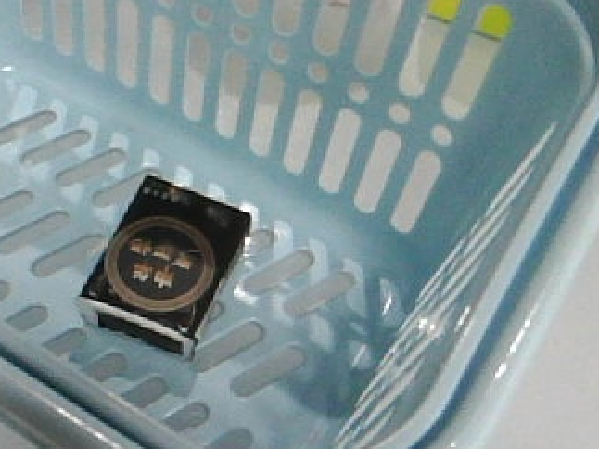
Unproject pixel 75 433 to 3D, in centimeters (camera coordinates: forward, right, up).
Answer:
(19.7, -5.0, -4.6)

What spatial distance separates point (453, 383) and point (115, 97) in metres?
0.297

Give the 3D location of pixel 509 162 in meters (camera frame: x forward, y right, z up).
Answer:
(0.342, 0.074, 0.022)

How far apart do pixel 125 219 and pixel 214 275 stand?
0.049 m

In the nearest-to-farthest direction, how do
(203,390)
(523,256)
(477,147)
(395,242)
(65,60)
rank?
(523,256) < (477,147) < (203,390) < (395,242) < (65,60)

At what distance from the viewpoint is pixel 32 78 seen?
47.3 cm

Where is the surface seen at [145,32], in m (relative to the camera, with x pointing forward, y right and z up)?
(0.421, -0.071, 0.088)

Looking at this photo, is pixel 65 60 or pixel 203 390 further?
pixel 65 60

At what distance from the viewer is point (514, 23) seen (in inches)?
12.87

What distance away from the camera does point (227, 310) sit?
1.368 ft

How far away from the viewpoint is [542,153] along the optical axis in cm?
28.7

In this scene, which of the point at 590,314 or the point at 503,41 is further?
the point at 590,314

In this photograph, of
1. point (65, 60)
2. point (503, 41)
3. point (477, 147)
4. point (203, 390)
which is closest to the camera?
point (503, 41)

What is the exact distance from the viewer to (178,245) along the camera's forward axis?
402 mm

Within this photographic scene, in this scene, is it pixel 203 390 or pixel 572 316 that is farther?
pixel 572 316

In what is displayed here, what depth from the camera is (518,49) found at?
33.0 centimetres

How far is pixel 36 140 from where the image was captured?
1.494 ft

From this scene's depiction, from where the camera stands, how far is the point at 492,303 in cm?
23.0

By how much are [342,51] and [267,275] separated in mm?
114

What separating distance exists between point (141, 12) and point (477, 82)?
153 mm

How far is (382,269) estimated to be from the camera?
1.447 ft

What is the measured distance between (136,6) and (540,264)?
0.245 m

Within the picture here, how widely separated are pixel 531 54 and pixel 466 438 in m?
0.163
